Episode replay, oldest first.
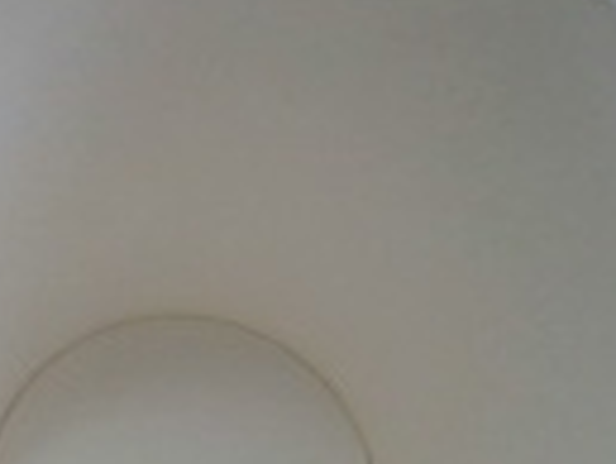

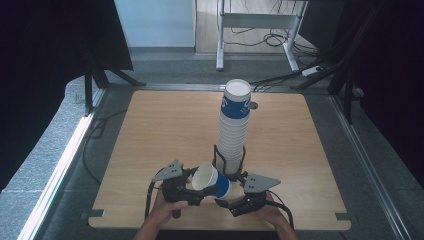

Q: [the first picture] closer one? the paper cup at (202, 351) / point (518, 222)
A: point (518, 222)
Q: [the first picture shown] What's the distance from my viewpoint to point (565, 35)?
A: about 8.7 centimeters
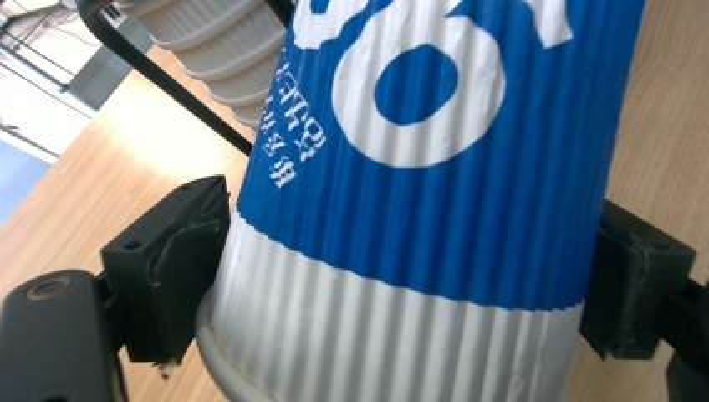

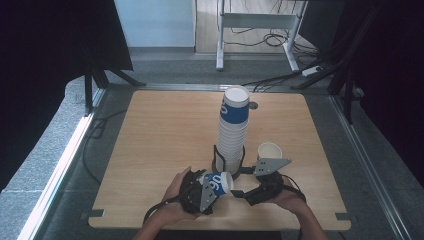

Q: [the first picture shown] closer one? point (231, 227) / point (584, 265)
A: point (584, 265)
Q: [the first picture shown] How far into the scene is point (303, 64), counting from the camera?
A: about 9.8 centimeters
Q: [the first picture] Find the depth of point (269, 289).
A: about 12.1 centimeters
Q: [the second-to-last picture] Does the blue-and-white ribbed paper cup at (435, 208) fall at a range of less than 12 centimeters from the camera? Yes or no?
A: yes
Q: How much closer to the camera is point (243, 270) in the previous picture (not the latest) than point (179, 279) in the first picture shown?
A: 6.2 centimeters
